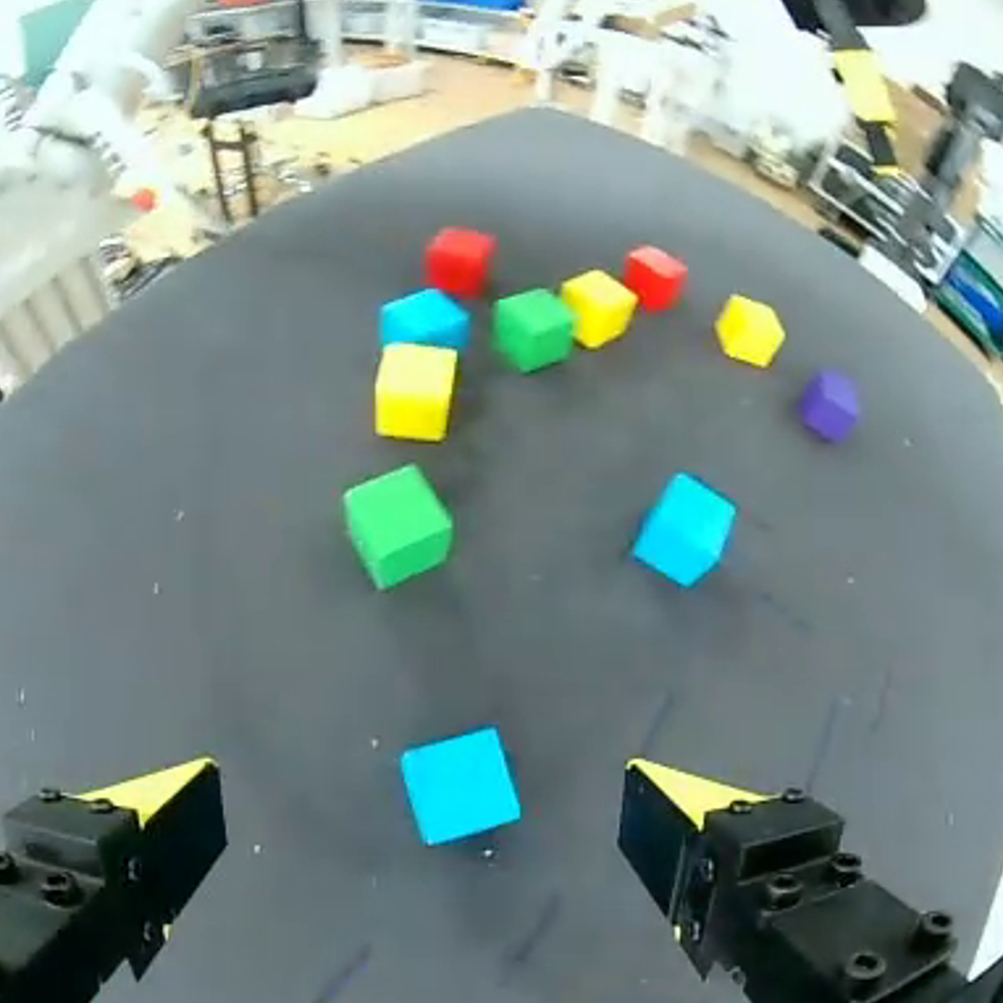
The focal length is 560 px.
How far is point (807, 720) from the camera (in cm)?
20.5
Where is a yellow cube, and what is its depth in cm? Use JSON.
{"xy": [416, 371], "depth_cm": 22.7}
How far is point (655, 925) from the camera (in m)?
0.167
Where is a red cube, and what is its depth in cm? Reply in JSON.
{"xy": [655, 277], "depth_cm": 29.2}
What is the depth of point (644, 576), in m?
0.229
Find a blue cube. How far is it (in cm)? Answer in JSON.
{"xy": [458, 778], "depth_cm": 16.0}
